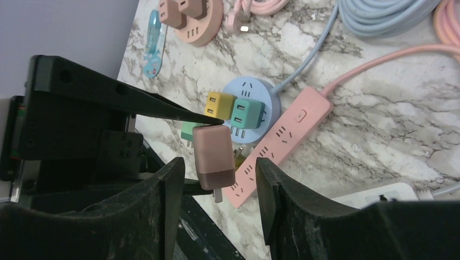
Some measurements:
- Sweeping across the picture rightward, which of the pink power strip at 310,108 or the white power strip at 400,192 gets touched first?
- The pink power strip
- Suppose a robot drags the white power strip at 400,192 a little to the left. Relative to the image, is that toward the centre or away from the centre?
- Toward the centre
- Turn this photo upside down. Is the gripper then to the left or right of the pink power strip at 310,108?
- Right
